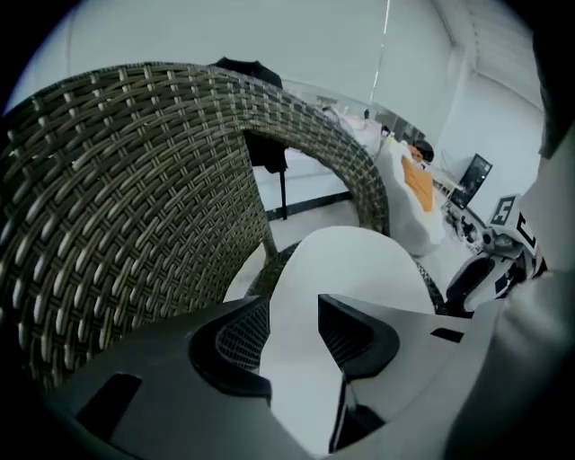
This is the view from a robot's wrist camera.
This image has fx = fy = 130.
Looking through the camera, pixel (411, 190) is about fifty-nine centimetres away.
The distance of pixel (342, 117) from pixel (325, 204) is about fifty-eight centimetres.
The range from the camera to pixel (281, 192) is seventy-one centimetres.
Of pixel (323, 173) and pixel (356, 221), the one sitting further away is pixel (356, 221).
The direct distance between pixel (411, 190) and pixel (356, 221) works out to forty-four centimetres.
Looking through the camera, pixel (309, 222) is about ninety centimetres away.
